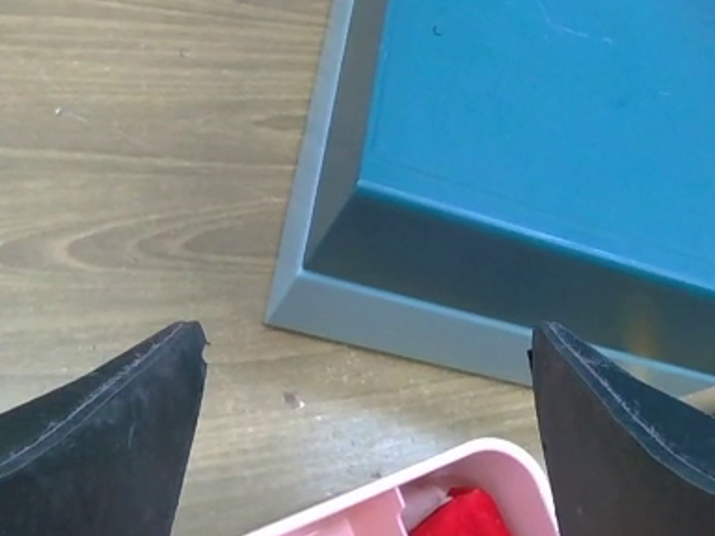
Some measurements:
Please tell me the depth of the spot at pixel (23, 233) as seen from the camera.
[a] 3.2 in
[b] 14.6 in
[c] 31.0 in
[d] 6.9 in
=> [b] 14.6 in
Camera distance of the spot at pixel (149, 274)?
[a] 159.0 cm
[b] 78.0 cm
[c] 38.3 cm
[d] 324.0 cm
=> [c] 38.3 cm
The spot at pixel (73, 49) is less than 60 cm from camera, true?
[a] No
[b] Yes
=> [b] Yes
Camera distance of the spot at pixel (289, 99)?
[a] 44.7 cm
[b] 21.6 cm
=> [a] 44.7 cm
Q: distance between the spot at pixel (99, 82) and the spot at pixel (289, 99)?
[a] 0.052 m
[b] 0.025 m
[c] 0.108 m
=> [c] 0.108 m
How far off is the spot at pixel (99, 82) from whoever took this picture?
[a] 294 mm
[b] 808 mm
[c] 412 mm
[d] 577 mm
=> [c] 412 mm
